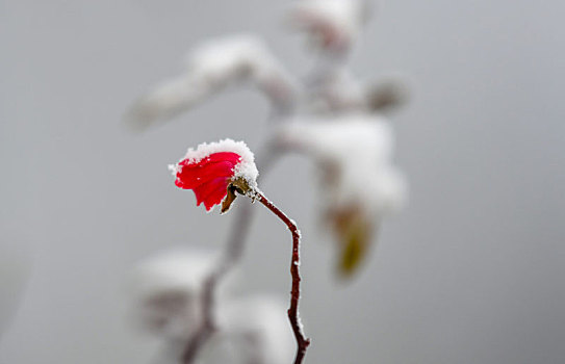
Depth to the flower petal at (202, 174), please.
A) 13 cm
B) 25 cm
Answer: B
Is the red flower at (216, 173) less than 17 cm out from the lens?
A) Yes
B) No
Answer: B
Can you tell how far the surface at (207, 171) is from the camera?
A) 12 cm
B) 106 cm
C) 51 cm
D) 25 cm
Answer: D
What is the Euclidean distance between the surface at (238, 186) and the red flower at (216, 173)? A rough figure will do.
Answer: 1 cm
